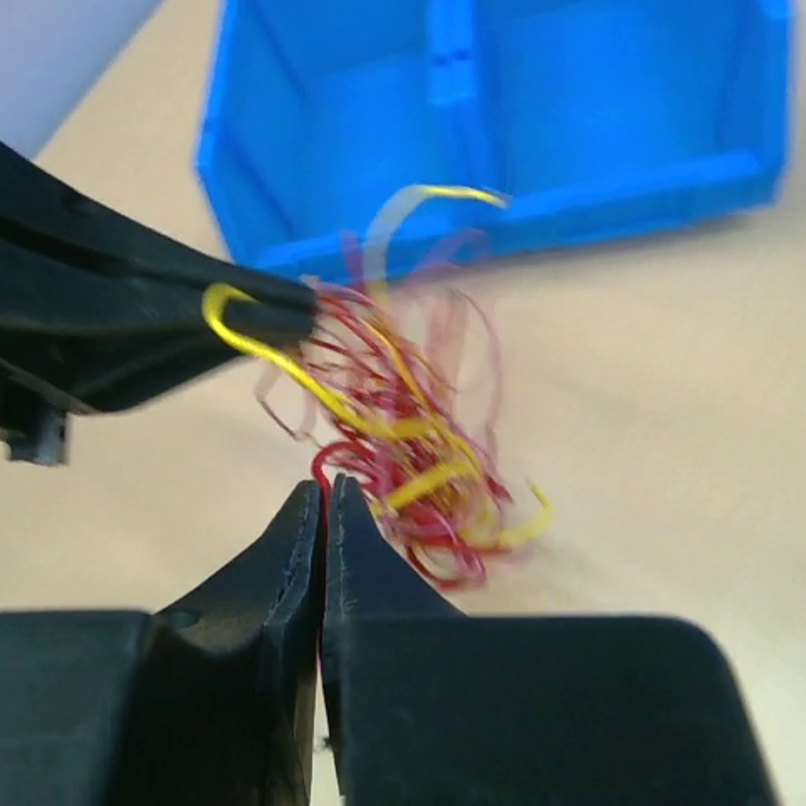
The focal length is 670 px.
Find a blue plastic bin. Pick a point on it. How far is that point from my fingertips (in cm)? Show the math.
Where the fingertips would meet: at (329, 493), depth ≈ 14.9 cm
Blue plastic bin: at (620, 116), depth ≈ 42.1 cm
Ahead = object depth - fingertip depth = 42.1 - 14.9 = 27.2 cm
Right of the fingertips ≈ 17.6 cm
Down from the fingertips ≈ -20.5 cm
Distance = √(ahead² + right² + down²) = √(27.2² + 17.6² + (-20.5)²) = 38.3 cm
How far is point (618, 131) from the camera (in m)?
0.417
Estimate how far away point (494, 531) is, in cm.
34.9
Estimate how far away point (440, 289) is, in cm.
42.3
